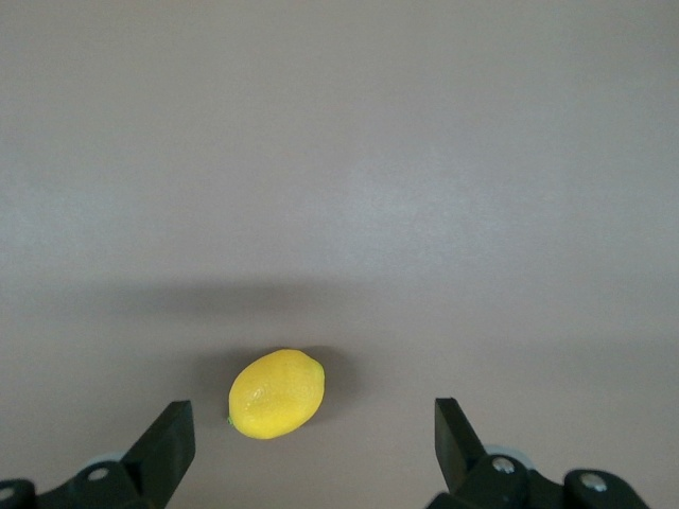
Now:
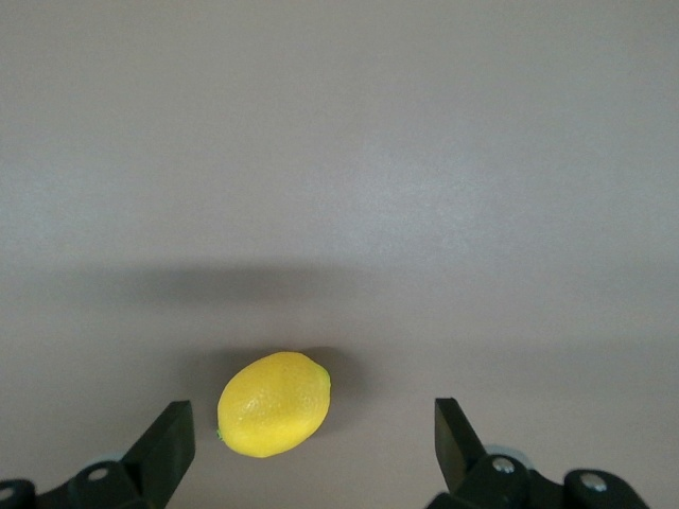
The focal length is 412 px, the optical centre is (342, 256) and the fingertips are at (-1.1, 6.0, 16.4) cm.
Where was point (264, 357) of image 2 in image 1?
[268, 354]
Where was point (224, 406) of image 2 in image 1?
[235, 394]
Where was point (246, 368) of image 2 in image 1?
[253, 363]
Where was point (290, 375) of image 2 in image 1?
[290, 368]
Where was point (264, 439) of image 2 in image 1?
[269, 421]
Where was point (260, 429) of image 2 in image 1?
[265, 413]
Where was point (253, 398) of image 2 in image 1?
[259, 387]
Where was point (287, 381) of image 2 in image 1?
[287, 373]
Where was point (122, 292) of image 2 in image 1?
[128, 303]
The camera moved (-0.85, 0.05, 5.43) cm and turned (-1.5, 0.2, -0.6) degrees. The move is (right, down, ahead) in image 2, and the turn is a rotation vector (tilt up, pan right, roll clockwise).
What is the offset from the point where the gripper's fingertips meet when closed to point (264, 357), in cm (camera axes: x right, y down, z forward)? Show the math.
Same point in image 1: (268, 354)
Lens distortion: small
With the camera's turn undone = (268, 354) rotated by (1.5, -0.2, 0.6) degrees = (266, 342)
Parallax in y = 342 - 357 = -15 px
Pixels from centre = 342 - 256 = 86 px
Depth = (focal length * move down - pixels from centre * move ahead) / parallax = (412 * 0.05 - 86 * 5.43) / (-15) = (20.6 - 466.98) / (-15) = -446.38 / (-15) = 29.8 cm
Right of the camera = (x - centre x) * depth / focal length = (264 - 342) * 29.8 / 412 = -5.6 cm
Down from the camera = (y - centre y) * depth / focal length = (357 - 256) * 29.8 / 412 = 7.3 cm
Offset = (right, down, depth) - fingertips = (-5.6, 7.3, 29.8) - (-1.1, 6.0, 16.4) = (-4.5, 1.3, 13.4) cm
If I closed now, would that point be between the fingertips? no
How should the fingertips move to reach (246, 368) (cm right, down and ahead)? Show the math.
Same point in image 1: (253, 363)
Lens distortion: small
With the camera's turn undone = (253, 363) rotated by (1.5, -0.2, 0.6) degrees = (251, 351)
Parallax in y = 351 - 368 = -17 px
Pixels from centre = 351 - 256 = 95 px
Depth = (focal length * move down - pixels from centre * move ahead) / parallax = (412 * 0.05 - 95 * 5.43) / (-17) = (20.6 - 515.85) / (-17) = -495.25 / (-17) = 29.1 cm
Right of the camera = (x - centre x) * depth / focal length = (246 - 342) * 29.1 / 412 = -6.8 cm
Down from the camera = (y - centre y) * depth / focal length = (368 - 256) * 29.1 / 412 = 7.9 cm
Offset = (right, down, depth) - fingertips = (-6.8, 7.9, 29.1) - (-1.1, 6.0, 16.4) = (-5.7, 1.9, 12.7) cm
If I closed now, would that point be between the fingertips? no
